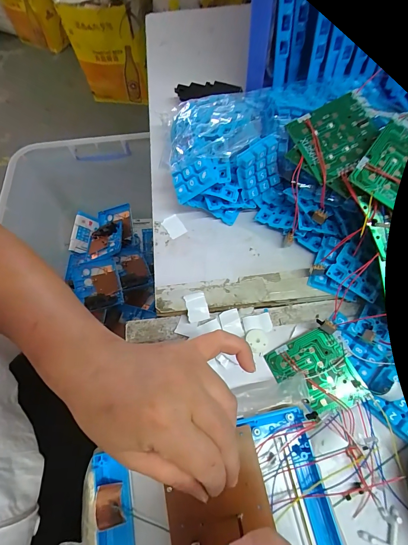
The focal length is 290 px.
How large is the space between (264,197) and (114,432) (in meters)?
0.268

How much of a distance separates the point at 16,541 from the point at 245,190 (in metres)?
0.338

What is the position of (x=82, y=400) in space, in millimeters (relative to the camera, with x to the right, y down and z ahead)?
(-78, 83, 185)

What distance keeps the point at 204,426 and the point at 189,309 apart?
131 millimetres

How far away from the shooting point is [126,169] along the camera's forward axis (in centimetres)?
102.4

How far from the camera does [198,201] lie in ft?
1.081

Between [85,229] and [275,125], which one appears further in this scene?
[85,229]

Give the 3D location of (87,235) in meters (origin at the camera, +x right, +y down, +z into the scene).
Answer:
(-0.425, -0.133, 1.047)

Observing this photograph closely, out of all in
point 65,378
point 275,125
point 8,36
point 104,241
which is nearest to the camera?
point 65,378

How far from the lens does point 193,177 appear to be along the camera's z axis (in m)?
0.298

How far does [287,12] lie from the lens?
33.2 centimetres

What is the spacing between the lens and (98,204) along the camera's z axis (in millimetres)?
1112

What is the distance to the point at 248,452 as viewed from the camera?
218mm

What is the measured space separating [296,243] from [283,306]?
0.073m

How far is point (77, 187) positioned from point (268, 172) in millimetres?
976

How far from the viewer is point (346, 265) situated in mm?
290

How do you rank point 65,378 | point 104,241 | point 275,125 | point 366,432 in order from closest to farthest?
point 65,378 → point 366,432 → point 275,125 → point 104,241

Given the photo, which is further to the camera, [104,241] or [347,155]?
[104,241]

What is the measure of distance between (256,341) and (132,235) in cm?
85.2

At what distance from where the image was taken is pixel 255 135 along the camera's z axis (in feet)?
0.919

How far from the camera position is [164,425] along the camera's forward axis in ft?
0.526

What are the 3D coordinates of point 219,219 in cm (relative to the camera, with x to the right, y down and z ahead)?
(1.8, -6.2, 33.7)

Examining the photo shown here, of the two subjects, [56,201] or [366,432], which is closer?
[366,432]
